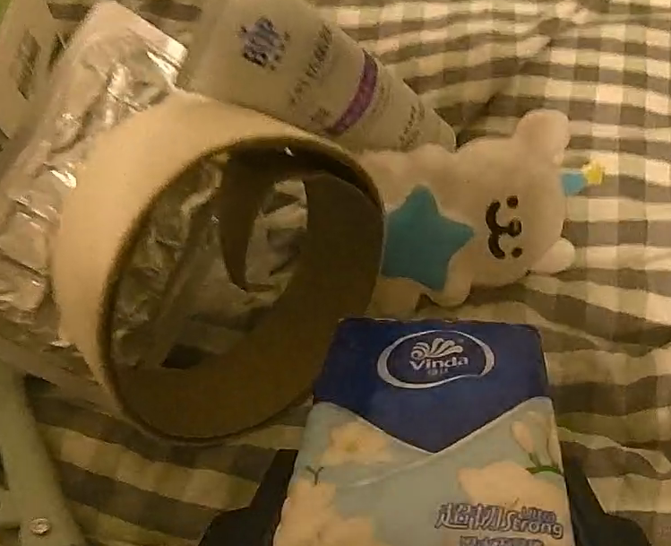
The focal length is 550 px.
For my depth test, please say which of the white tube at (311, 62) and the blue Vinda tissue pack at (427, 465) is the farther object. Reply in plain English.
Farther: the white tube
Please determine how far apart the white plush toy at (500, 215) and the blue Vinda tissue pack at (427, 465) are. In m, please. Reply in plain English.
It's about 0.079 m.
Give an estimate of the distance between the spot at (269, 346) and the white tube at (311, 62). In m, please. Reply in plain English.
I get 0.077 m.
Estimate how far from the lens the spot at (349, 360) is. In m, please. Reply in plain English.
0.110 m.
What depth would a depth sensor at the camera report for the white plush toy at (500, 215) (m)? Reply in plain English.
I'd say 0.143 m.
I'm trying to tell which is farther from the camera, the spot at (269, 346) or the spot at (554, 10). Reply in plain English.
It would be the spot at (554, 10).
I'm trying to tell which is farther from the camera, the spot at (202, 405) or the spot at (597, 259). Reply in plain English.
The farther one is the spot at (597, 259).
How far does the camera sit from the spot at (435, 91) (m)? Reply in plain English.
It's roughly 0.199 m from the lens.
